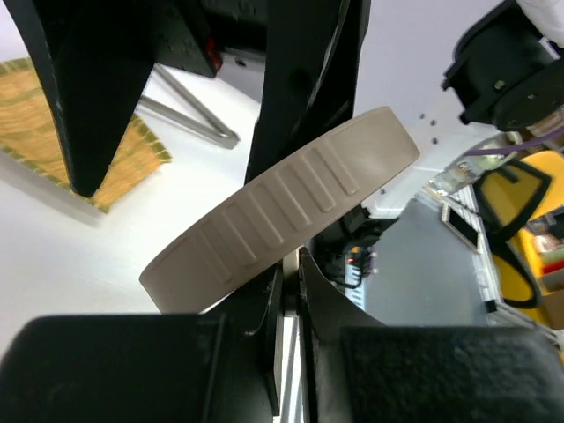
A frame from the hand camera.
* **closer to camera (the point at [508, 255] vs the point at [255, 148]):** the point at [255, 148]
* **depth at the yellow woven mat at [141, 150]:** 46.4 centimeters
* **which farther the point at [139, 171] or the point at [237, 134]:** the point at [237, 134]
* **dist the yellow woven mat at [141, 150] to the point at [255, 148]:** 39.8 centimeters
* **the point at [115, 48] camera range:** 15.4 centimeters
